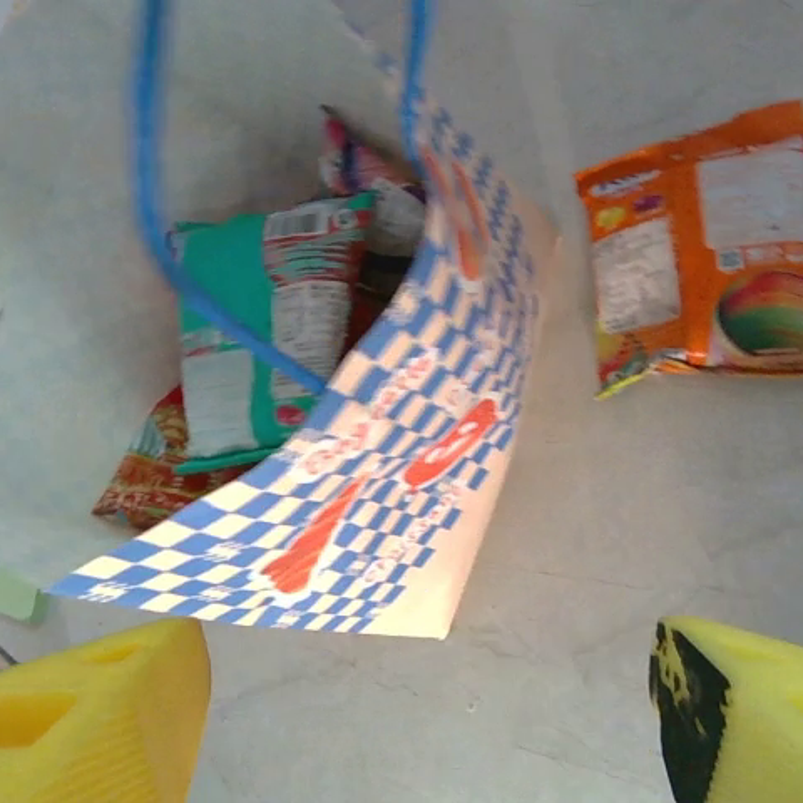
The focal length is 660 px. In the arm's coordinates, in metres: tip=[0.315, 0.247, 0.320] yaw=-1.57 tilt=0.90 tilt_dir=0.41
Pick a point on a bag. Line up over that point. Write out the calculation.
Bag: at (392, 435)
Spot straight below the gripper: (684, 642)
Error right in the picture ≈ -0.057 m
Error up in the picture ≈ 0.065 m
Picture right, in the arm's axes = (cos(yaw), sin(yaw)) = (cos(-1.57), sin(-1.57)) = (0.001, -1.000)
Picture up, in the arm's axes = (-sin(yaw), cos(yaw)) = (1.000, 0.001)
Move = error right × picture right + error up × picture up = -0.057 × (0.001, -1.000) + 0.065 × (1.000, 0.001) = (0.065, 0.057) m
Target = tip + move = (0.315, 0.247) + (0.065, 0.057) = (0.380, 0.304) m
Length of the move = √(0.065² + 0.057²) = 0.086 m
Already lined up (within 0.02 m)? 0.086 ≥ 0.02, so no
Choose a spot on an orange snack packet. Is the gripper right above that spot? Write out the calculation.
Orange snack packet: at (710, 251)
Spot straight below the gripper: (684, 642)
Error right in the picture ≈ 0.046 m
Error up in the picture ≈ 0.200 m
Picture right, in the arm's axes = (cos(yaw), sin(yaw)) = (cos(-1.57), sin(-1.57)) = (0.001, -1.000)
Picture up, in the arm's axes = (-sin(yaw), cos(yaw)) = (1.000, 0.001)
Move = error right × picture right + error up × picture up = 0.046 × (0.001, -1.000) + 0.200 × (1.000, 0.001) = (0.200, -0.046) m
Target = tip + move = (0.315, 0.247) + (0.200, -0.046) = (0.515, 0.201) m
Length of the move = √(0.200² + (-0.046)²) = 0.205 m
Lined up (within 0.02 m)? 0.205 ≥ 0.02, so no
